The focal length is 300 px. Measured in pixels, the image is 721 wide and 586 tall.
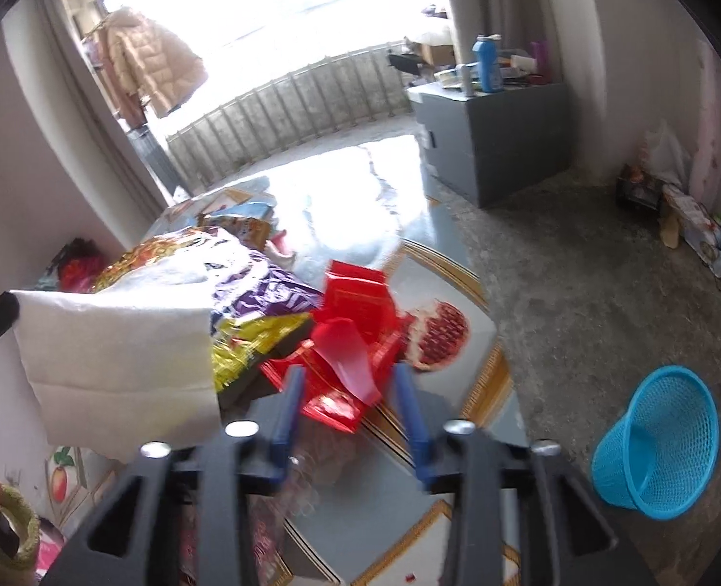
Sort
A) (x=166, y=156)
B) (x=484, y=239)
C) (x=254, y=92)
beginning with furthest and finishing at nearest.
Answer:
(x=254, y=92), (x=166, y=156), (x=484, y=239)

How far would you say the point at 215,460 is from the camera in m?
0.059

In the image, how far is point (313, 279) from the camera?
0.848 feet

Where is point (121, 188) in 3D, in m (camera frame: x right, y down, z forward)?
(-1.143, -0.514, 1.032)

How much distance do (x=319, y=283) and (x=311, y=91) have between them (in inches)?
87.95

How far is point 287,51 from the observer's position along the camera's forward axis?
160.8 cm

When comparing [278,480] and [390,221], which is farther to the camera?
[390,221]

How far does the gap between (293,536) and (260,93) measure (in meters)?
2.499

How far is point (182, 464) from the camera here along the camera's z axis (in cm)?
6.1

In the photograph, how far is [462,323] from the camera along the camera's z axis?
191 millimetres

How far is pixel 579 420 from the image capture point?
47.1 centimetres

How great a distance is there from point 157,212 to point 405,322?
153.2 centimetres

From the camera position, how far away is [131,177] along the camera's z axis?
3.461 feet

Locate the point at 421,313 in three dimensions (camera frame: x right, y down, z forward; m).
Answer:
(0.042, 0.014, 0.205)

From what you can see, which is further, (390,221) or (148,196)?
(148,196)

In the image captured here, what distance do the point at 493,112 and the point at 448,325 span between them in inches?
34.93

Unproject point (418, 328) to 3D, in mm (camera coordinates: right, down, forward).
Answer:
(39, 24, 198)

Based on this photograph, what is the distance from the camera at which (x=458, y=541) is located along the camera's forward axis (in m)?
0.041

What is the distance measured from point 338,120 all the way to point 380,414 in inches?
93.04

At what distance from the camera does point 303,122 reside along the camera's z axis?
2.048m

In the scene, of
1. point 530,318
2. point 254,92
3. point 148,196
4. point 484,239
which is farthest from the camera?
point 254,92

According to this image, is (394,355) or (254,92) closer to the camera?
(394,355)

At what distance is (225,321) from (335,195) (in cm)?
22.3
